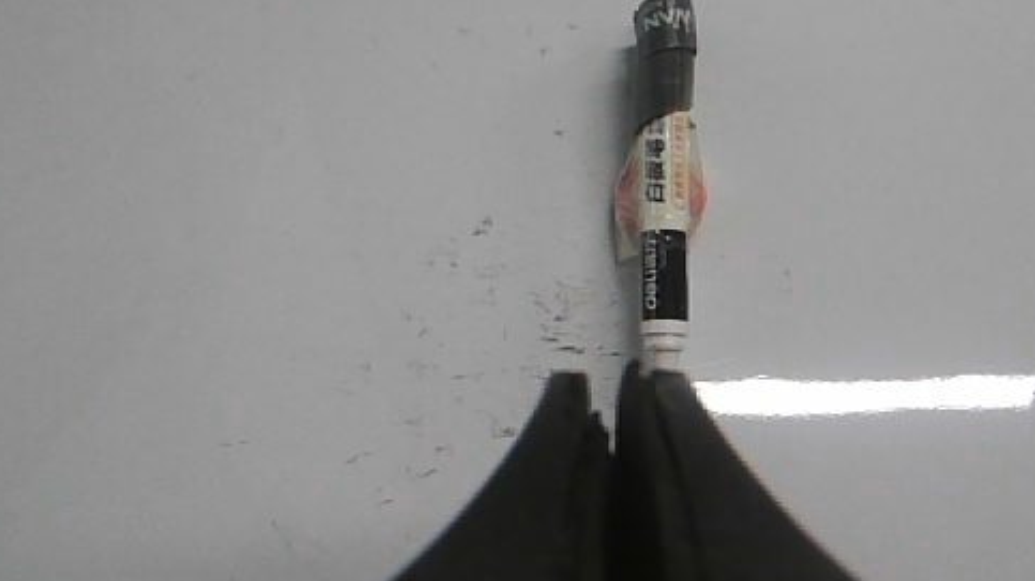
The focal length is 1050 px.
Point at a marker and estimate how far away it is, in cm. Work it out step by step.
Pixel: (661, 191)
Edge pixels: (622, 180), (701, 180)
Apparent size = 701 - 622 = 79 px
True size: about 2.5 cm
Depth = focal length * true size / apparent size = 1050 * 2.5 / 79 = 33.2 cm
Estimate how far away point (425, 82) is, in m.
0.360
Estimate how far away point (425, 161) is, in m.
0.354
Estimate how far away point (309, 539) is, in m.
0.326
